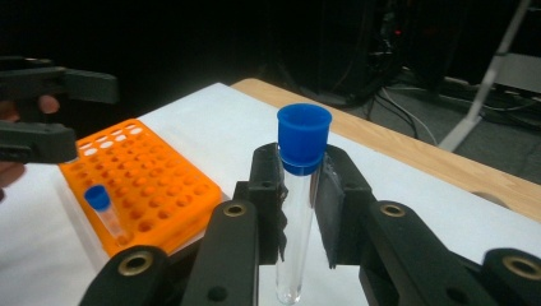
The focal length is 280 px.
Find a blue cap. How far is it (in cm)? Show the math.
Location: (305, 119)
Opposite edges: (304, 103), (304, 175)
Apparent size = 175 - 103 = 72 px
Real size ≈ 2.0 cm
Depth = focal length · real size / apparent size = 280 · 2.0 / 72 = 7.8 cm
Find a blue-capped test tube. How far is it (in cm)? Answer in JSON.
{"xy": [96, 196], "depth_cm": 22.0}
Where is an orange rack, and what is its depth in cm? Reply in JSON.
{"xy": [166, 196], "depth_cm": 30.8}
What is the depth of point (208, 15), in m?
1.281
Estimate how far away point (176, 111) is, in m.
0.557
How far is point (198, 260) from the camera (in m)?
0.050
